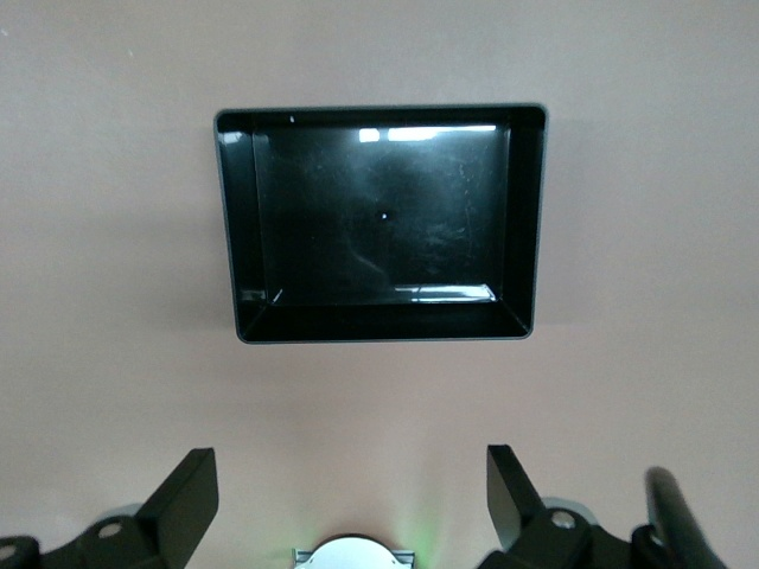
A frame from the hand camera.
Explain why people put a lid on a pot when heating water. A lid keeps the heat in, so the water boils faster.
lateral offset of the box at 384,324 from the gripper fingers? 1.7 cm right
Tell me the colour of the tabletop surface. The surface is a pale beige.
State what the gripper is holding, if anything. Nothing.
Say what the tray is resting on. A plain, flat surface.
